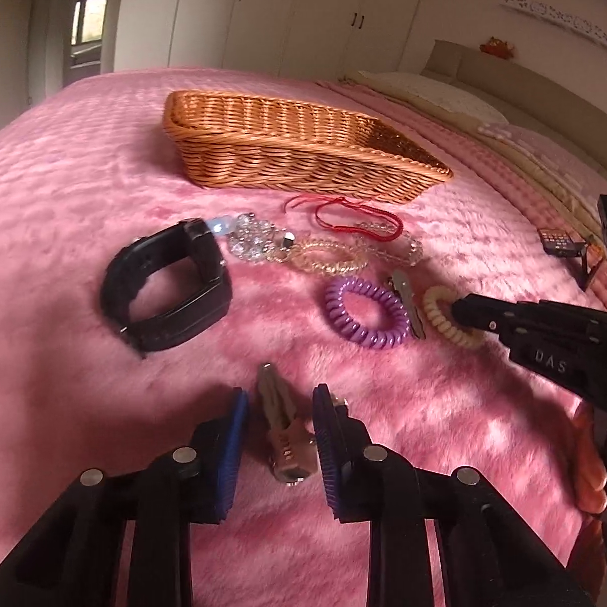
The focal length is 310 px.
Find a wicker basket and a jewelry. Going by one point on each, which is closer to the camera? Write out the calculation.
Wicker basket: pixel (235, 140), depth: about 18.6 cm
Jewelry: pixel (375, 339), depth: about 15.9 cm
Compare the depths: 15.9 < 18.6
Closer: jewelry
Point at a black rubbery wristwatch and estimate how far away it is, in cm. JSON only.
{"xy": [190, 237], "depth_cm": 13.4}
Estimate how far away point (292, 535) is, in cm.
9.5
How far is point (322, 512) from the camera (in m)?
0.103
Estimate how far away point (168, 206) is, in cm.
21.1
